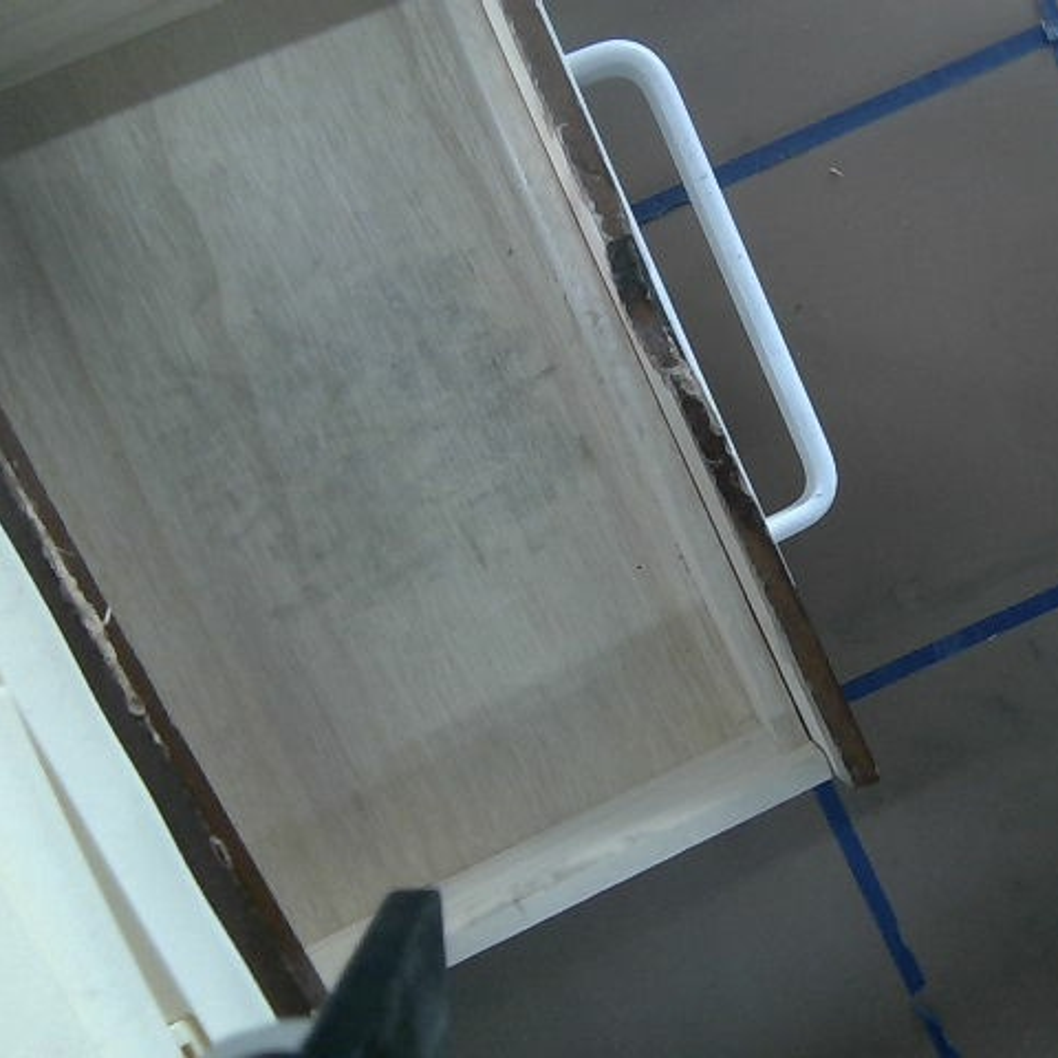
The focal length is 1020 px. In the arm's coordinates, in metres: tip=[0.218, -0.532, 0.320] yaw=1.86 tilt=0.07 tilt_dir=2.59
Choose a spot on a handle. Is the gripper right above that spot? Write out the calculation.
Handle: pixel (607, 60)
Where the gripper would land: (683, 664)
Error right in the image: about -0.020 m
Error up in the image: about 0.192 m
Image right, in the arm's axes = (cos(yaw), sin(yaw)) = (cos(1.86), sin(1.86)) = (-0.285, 0.958)
Image up, in the arm's axes = (-sin(yaw), cos(yaw)) = (-0.958, -0.285)
Move = error right * image right + error up * image up = -0.020 * (-0.285, 0.958) + 0.192 * (-0.958, -0.285) = (-0.178, -0.074) m
Target = tip + move = (0.218, -0.532) + (-0.178, -0.074) = (0.040, -0.606) m
Length of the move = sqrt((-0.178)^2 + (-0.074)^2) = 0.193 m
Lined up (within 0.02 m)? 0.193 >= 0.02, so no
